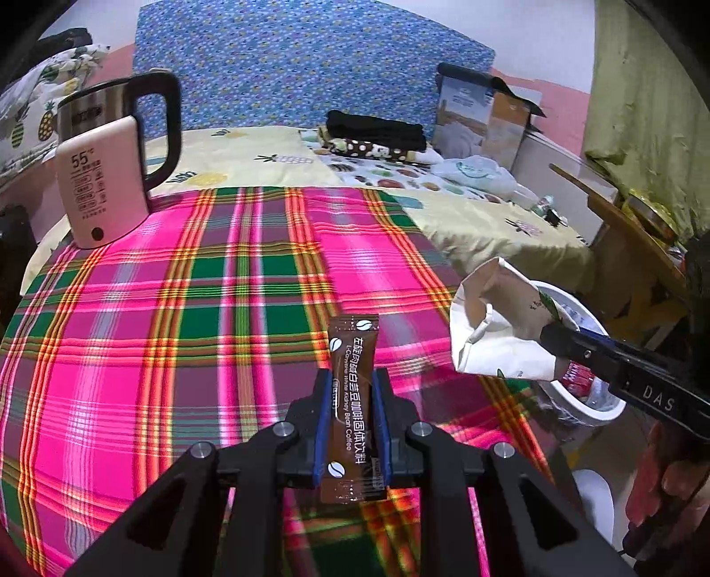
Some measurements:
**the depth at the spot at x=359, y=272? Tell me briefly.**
Depth: 28.6cm.

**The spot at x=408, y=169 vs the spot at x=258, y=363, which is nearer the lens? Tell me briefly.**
The nearer one is the spot at x=258, y=363.

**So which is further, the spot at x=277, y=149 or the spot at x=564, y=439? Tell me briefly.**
The spot at x=277, y=149 is deeper.

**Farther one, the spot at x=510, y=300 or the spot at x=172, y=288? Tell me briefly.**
The spot at x=172, y=288 is deeper.

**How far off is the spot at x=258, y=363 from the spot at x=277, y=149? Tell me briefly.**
About 96.1cm.

